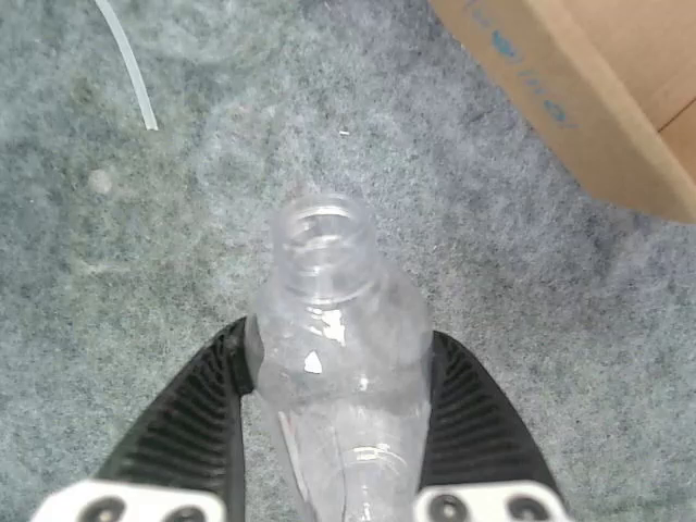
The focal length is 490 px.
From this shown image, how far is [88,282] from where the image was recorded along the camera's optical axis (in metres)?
0.172

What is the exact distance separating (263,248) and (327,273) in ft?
0.148

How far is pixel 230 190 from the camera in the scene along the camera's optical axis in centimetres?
16.6

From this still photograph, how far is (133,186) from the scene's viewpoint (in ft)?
0.541

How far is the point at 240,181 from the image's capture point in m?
0.166

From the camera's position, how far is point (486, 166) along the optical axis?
0.549ft

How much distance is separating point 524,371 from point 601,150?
3.47 inches

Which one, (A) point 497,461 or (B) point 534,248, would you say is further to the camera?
(B) point 534,248

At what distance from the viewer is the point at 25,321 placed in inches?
6.89

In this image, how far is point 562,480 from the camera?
19.9 centimetres

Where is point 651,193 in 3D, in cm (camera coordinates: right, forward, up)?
(8.3, 13.2, 1.8)

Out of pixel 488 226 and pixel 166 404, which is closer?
pixel 166 404

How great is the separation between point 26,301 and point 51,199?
0.038m

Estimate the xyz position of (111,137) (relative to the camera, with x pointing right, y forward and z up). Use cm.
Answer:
(-7.5, 16.1, 4.0)

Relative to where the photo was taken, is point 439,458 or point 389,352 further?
point 389,352

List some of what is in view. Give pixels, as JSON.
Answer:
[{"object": "uncapped bottle", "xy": [326, 251]}]

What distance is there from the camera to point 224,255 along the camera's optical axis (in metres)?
0.172

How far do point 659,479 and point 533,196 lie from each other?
132mm
